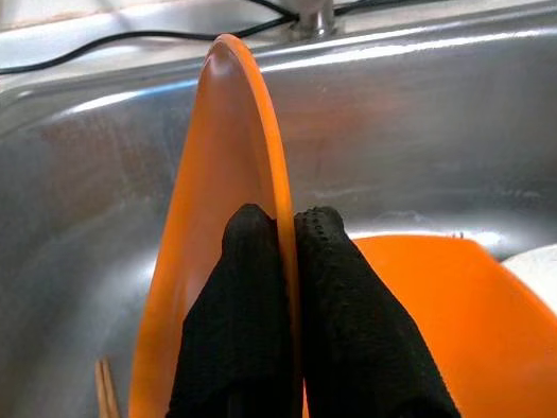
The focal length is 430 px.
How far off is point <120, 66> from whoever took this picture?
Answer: 349 mm.
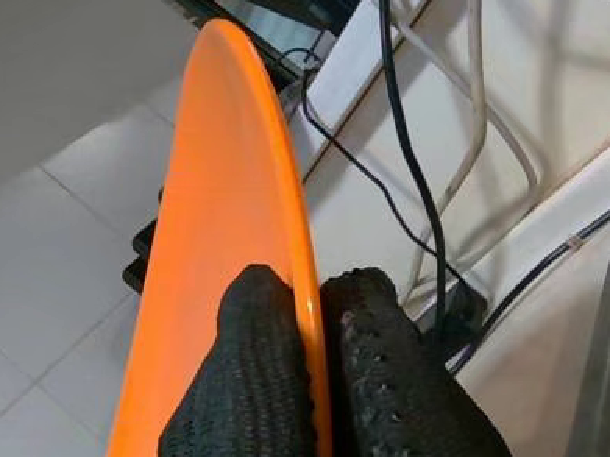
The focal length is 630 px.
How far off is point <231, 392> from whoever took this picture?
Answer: 65 mm.
